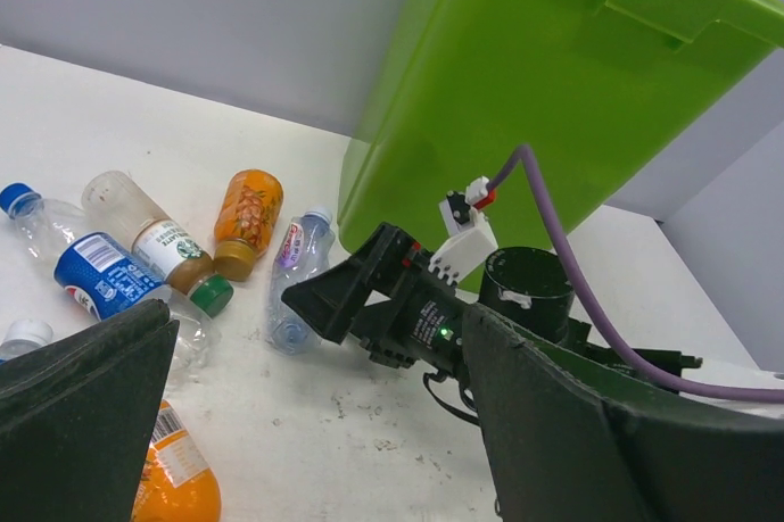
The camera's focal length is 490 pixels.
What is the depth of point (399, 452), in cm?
44.3
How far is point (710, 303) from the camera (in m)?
0.799
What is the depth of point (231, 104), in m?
0.711
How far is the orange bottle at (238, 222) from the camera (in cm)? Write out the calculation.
Actual size ≈ 5.5 cm
Edge pixels: (219, 216), (271, 233)
Size in pixels = √((271 - 219)² + (233 - 216)²) = 55 px
Depth = focal length · actual size / size in pixels = 490 · 5.5 / 55 = 49.0 cm
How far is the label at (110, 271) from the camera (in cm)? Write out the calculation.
Actual size ≈ 5.5 cm
Edge pixels: (81, 304), (128, 252)
Size in pixels = √((128 - 81)² + (304 - 252)²) = 70 px
Depth = focal length · actual size / size in pixels = 490 · 5.5 / 70 = 38.5 cm
